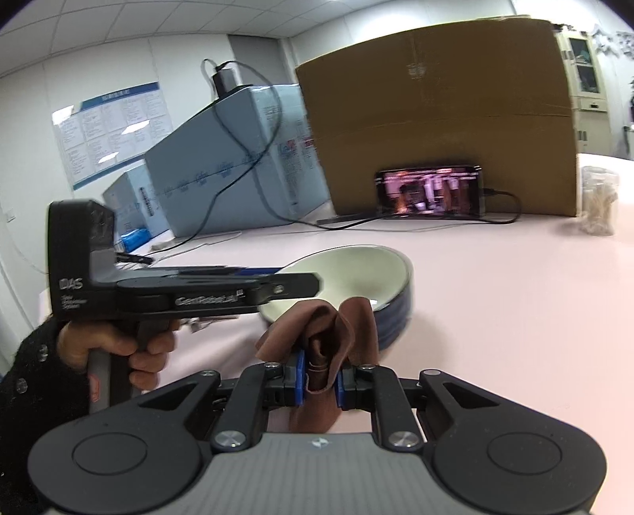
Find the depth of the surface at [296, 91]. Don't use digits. Fifty-two centimetres
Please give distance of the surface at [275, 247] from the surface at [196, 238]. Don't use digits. Thirty-four centimetres
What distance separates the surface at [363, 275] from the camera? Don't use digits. Twenty-three centimetres
